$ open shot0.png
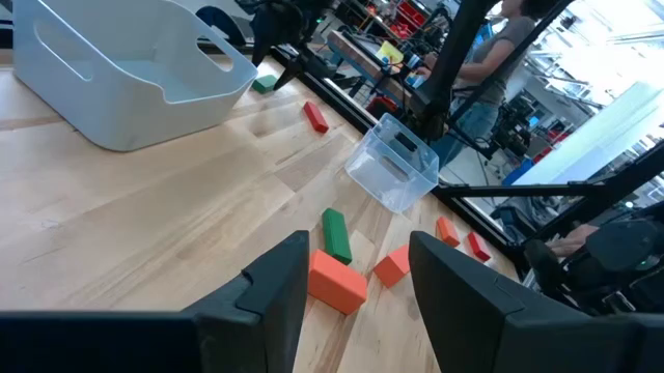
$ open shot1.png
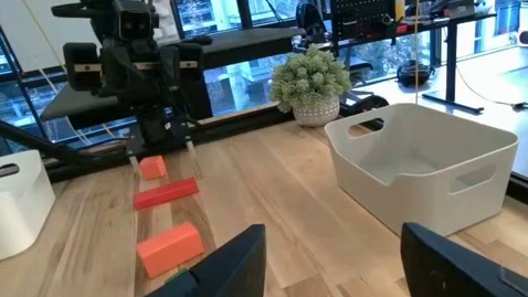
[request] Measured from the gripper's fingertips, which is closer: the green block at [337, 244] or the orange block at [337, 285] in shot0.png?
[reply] the orange block
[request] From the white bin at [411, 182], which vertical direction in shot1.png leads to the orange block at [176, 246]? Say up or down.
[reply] down
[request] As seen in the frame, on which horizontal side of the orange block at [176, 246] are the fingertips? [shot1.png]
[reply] right
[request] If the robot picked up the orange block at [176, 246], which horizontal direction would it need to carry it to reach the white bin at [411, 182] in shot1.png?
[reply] right
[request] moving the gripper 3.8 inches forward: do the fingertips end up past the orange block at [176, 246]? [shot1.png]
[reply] no
